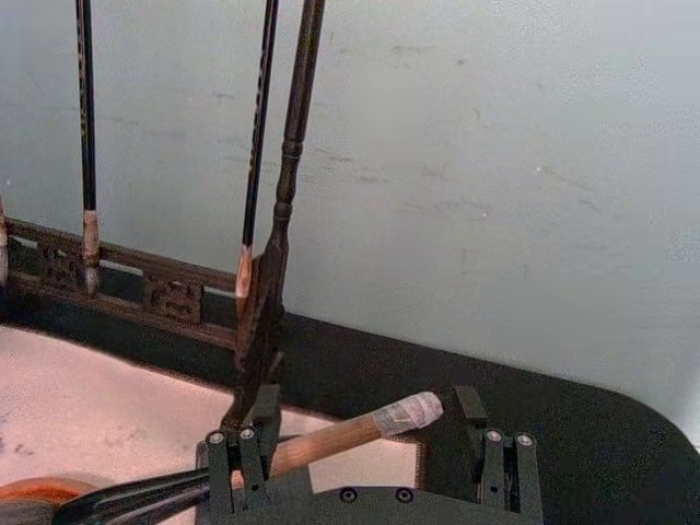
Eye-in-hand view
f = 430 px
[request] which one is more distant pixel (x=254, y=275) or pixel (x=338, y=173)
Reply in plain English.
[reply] Seen from the camera, of pixel (x=254, y=275) and pixel (x=338, y=173) the further one is pixel (x=338, y=173).
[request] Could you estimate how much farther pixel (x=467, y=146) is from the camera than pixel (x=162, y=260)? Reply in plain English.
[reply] The front-to-back separation from pixel (x=162, y=260) back to pixel (x=467, y=146) is 8.1 centimeters.
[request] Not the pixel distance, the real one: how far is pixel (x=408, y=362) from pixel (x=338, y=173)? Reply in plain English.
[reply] Measured point to point, pixel (x=408, y=362) and pixel (x=338, y=173) are 20.3 centimeters apart.
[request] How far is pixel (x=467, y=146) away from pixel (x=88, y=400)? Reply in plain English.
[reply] The segment joining pixel (x=467, y=146) and pixel (x=88, y=400) has a length of 38.3 centimeters.
